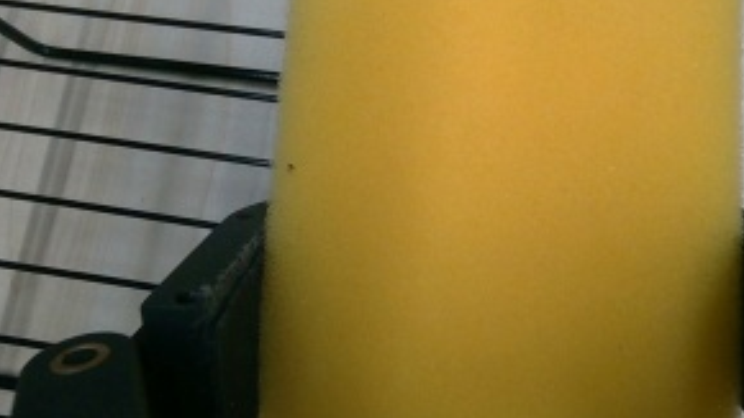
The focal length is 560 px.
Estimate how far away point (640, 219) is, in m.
0.077
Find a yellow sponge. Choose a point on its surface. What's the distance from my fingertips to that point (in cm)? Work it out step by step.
Where the fingertips would meet: pixel (492, 229), depth ≈ 11.2 cm
Yellow sponge: pixel (504, 293), depth ≈ 7.6 cm
Ahead = object depth − fingertip depth = 7.6 − 11.2 = -3.6 cm
Right of the fingertips ≈ -0.2 cm
Down from the fingertips ≈ 0.7 cm
Distance = √(ahead² + right² + down²) = √((-3.6)² + (-0.2)² + 0.7²) = 3.7 cm
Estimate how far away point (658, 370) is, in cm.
7.6
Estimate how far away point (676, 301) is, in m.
0.077
